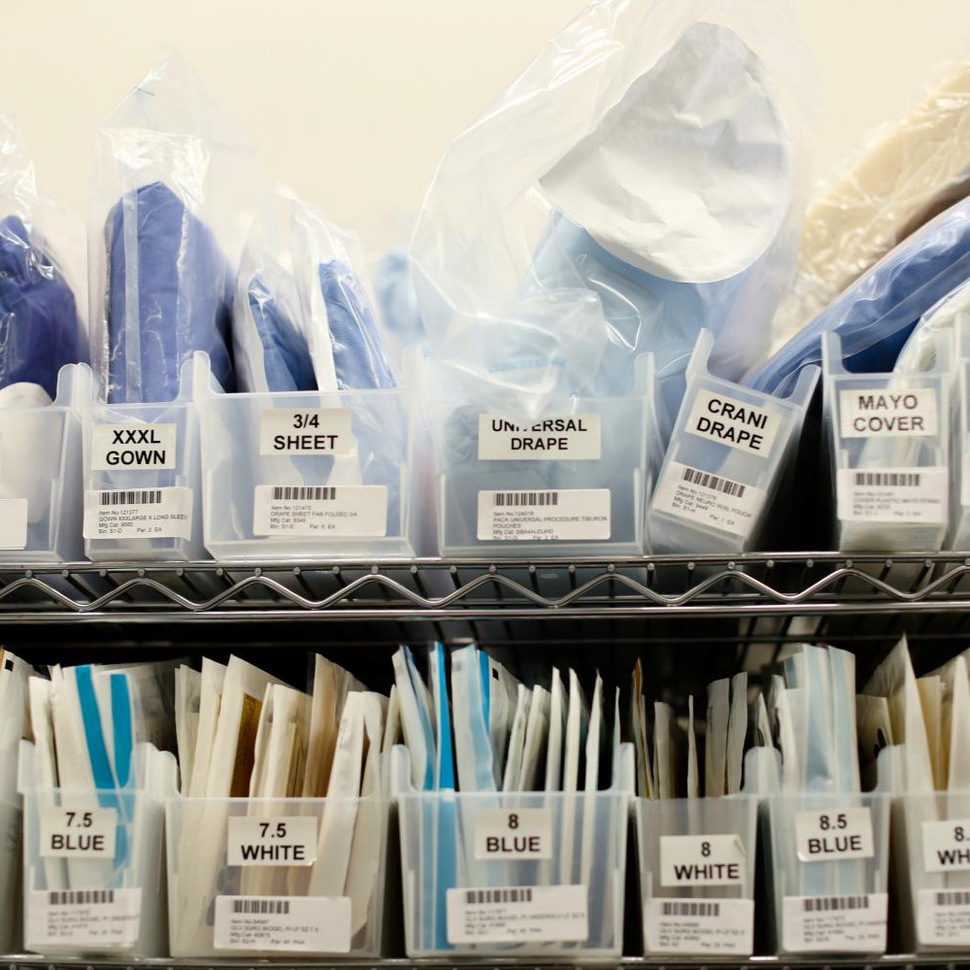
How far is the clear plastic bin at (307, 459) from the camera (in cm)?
92.2
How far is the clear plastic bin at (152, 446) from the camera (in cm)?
92.3
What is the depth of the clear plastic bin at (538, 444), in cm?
91.2
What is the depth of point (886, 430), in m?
0.881
